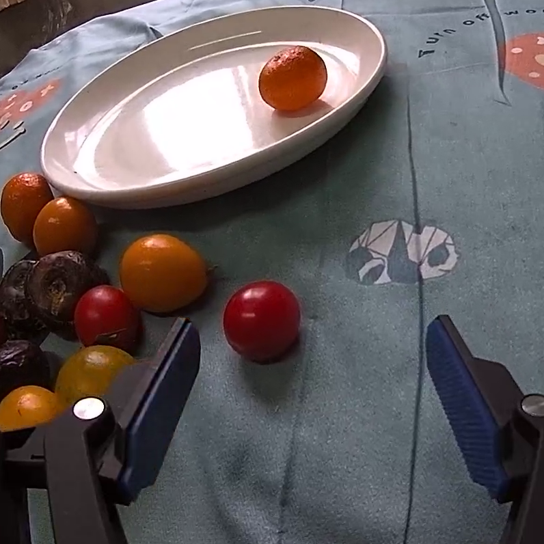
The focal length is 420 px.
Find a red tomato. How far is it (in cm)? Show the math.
Location: (262, 319)
Opposite edges: (222, 322), (301, 322)
Span in the image = 301 - 222 = 79 px
Physical span ≈ 2.9 cm
Depth = focal length · physical span / span in the image = 420 · 2.9 / 79 = 15.4 cm
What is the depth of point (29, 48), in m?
1.10
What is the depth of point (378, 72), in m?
0.23
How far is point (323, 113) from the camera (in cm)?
25.6
